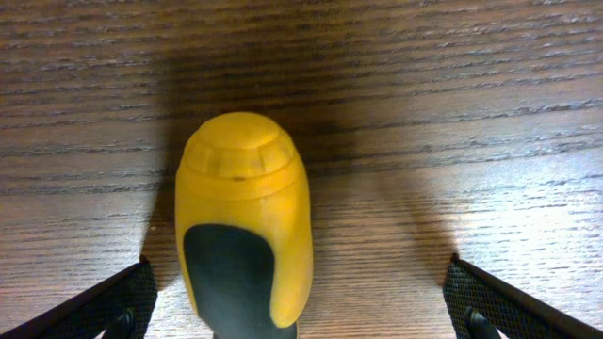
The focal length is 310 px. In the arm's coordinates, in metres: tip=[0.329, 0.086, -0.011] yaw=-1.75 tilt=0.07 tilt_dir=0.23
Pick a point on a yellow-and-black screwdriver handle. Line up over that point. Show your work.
Yellow-and-black screwdriver handle: at (243, 234)
Where the gripper would land: (299, 275)
Offset right in the picture ≈ -0.009 m
Offset up in the picture ≈ 0.037 m
Picture right, in the arm's axes = (cos(yaw), sin(yaw)) = (cos(-1.75), sin(-1.75)) = (-0.178, -0.984)
Picture up, in the arm's axes = (-sin(yaw), cos(yaw)) = (0.984, -0.178)
Move = offset right * picture right + offset up * picture up = -0.009 * (-0.178, -0.984) + 0.037 * (0.984, -0.178) = (0.038, 0.002) m
New position = tip + move = (0.329, 0.086) + (0.038, 0.002) = (0.367, 0.088) m
Distance to move = sqrt(0.038^2 + 0.002^2) = 0.038 m
Lined up to begin with (within 0.02 m)? 0.038 >= 0.02, so no
